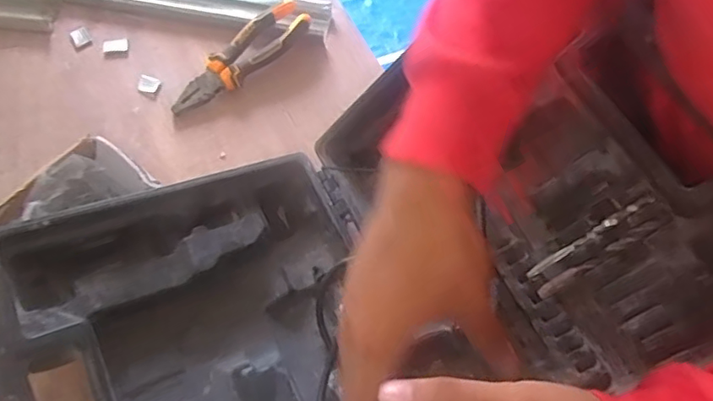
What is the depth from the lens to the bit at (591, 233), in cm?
45.9
